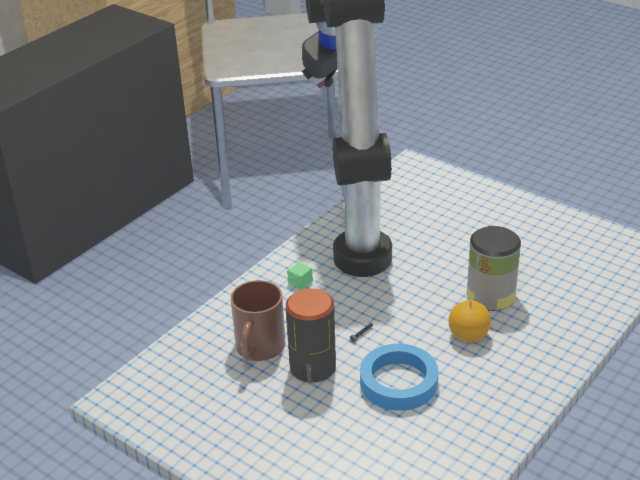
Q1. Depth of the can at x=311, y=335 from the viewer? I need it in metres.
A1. 1.38 m

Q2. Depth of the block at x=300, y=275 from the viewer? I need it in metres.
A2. 1.59 m

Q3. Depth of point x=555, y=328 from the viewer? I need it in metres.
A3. 1.52 m

